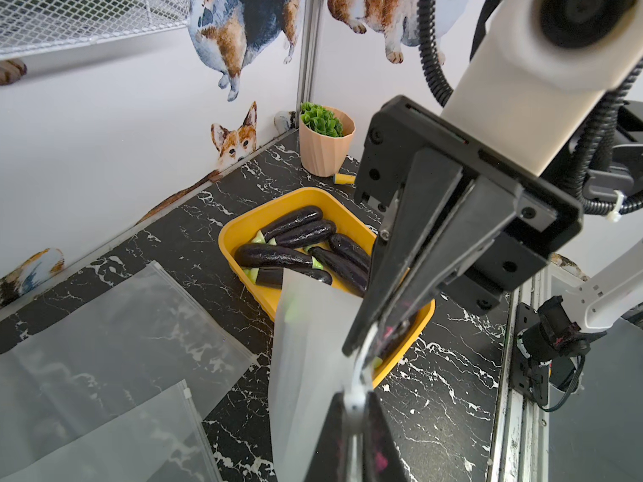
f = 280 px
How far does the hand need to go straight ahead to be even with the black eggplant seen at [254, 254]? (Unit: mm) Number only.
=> 380
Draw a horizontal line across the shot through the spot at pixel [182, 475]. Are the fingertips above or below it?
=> above
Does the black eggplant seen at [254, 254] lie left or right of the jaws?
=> left
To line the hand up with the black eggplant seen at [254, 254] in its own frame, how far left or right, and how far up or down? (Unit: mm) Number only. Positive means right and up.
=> (-180, -150)
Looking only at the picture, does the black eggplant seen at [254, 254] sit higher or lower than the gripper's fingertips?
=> higher
